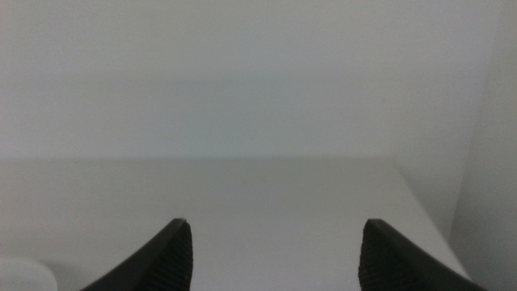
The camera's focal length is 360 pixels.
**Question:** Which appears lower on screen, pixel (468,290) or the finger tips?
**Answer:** pixel (468,290)

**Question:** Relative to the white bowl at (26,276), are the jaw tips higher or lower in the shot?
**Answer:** higher

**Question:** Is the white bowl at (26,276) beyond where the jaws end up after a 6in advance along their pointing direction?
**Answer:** yes

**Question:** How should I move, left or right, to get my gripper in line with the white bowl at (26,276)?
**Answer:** left

